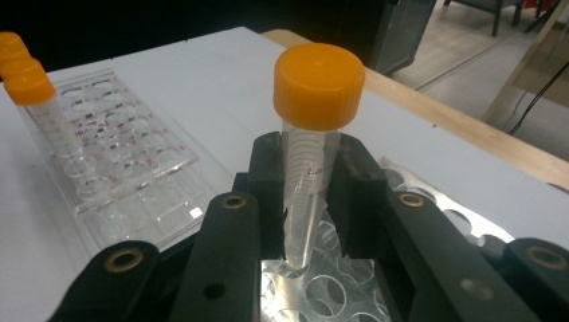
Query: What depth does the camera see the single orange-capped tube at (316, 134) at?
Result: Around 6.8 cm.
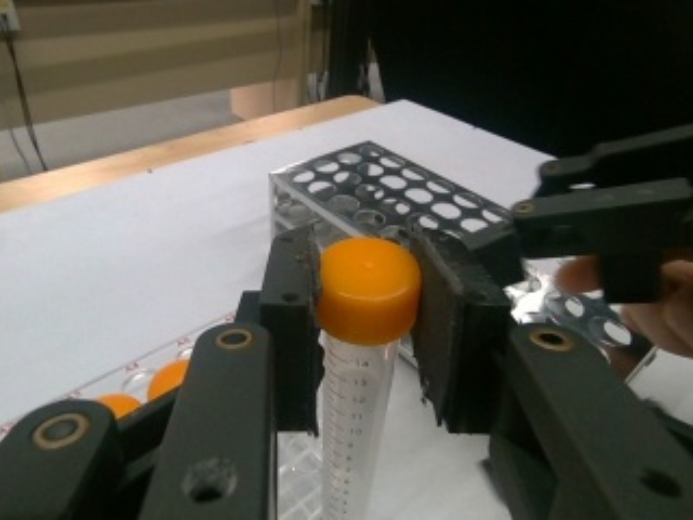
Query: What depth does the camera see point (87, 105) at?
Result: Around 141.6 cm.
